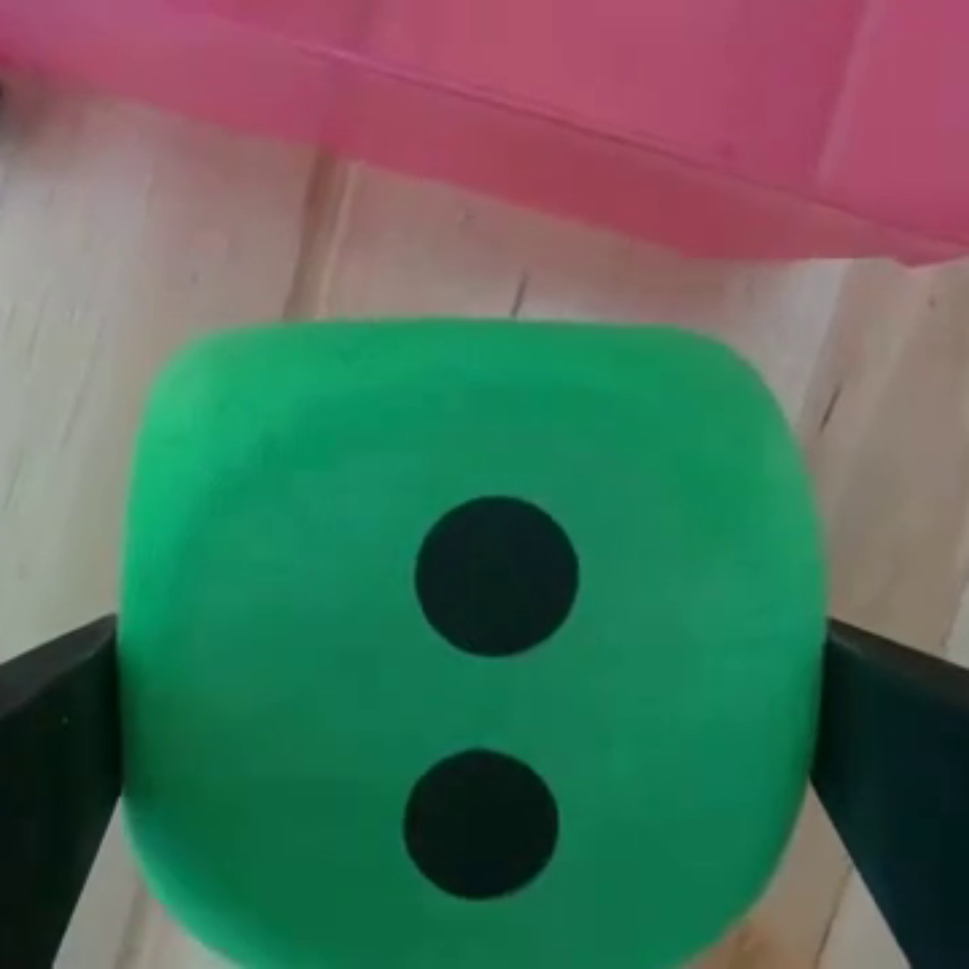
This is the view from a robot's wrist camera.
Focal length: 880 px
Euclidean distance to the green die from fingertips (mm) = 18
